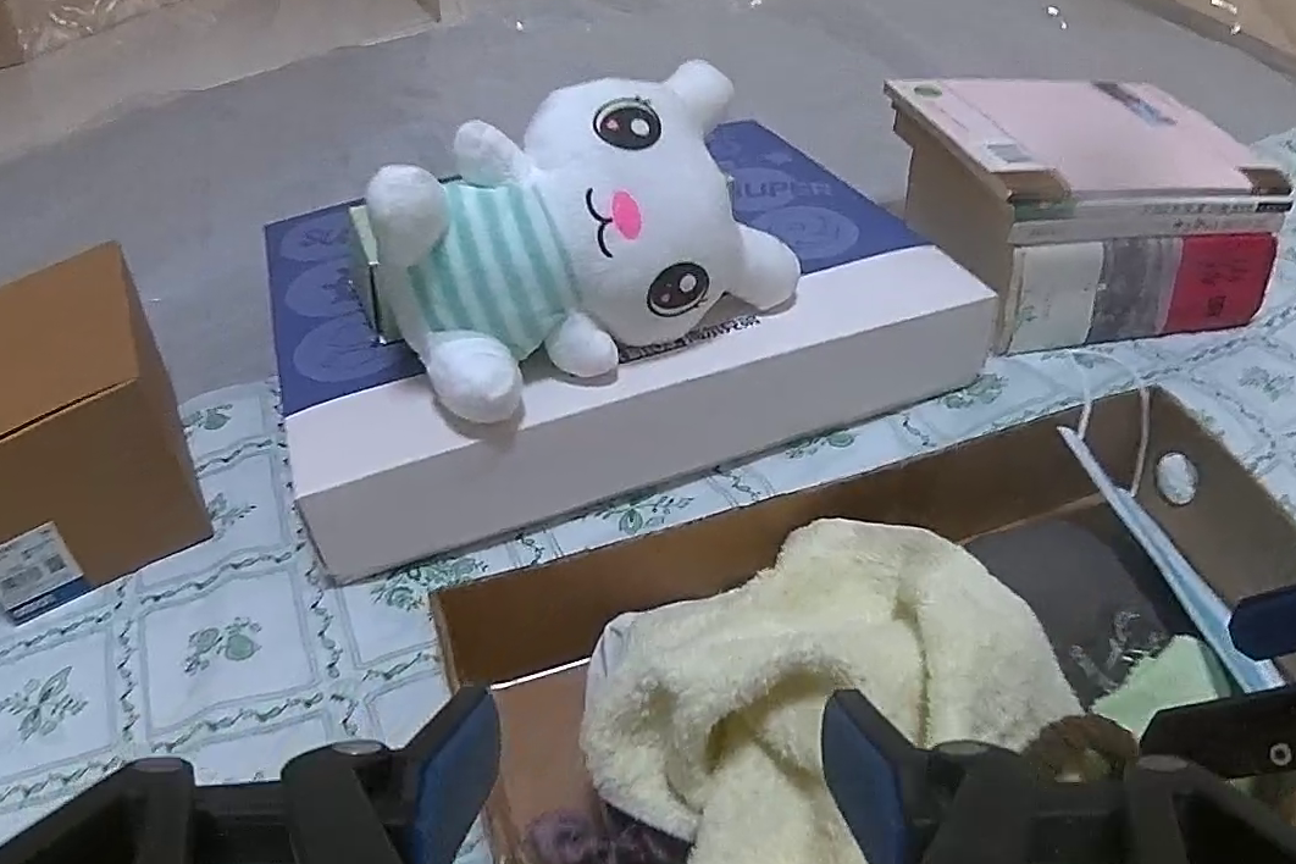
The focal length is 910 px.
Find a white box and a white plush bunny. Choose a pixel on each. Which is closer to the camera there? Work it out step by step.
White box: pixel (887, 321), depth: about 42.6 cm
White plush bunny: pixel (582, 244), depth: about 36.3 cm
Depths: 36.3 < 42.6
Answer: white plush bunny
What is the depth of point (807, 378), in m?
0.424
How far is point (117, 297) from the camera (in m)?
0.394
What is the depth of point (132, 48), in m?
1.212
